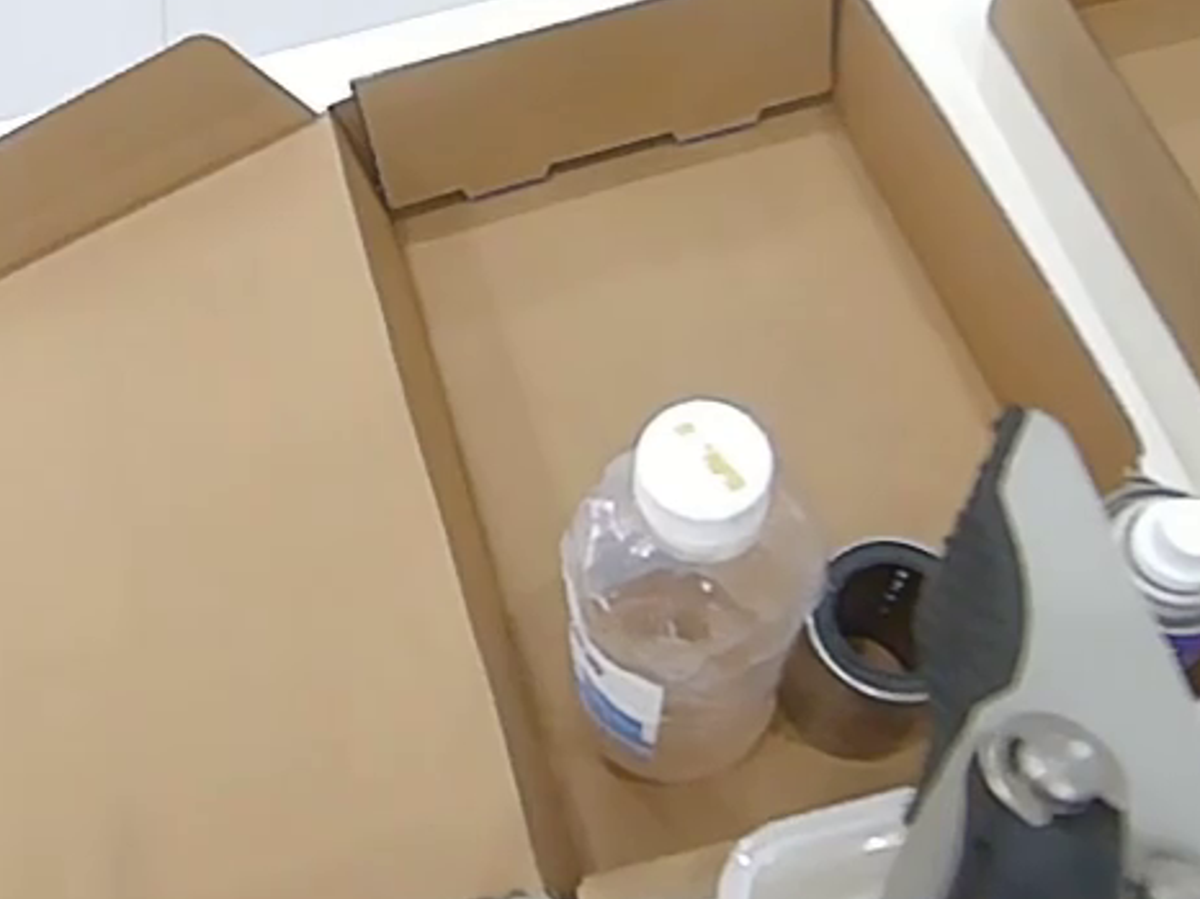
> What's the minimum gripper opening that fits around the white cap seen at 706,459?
1.2 inches.
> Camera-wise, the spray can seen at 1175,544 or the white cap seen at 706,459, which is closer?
The white cap.
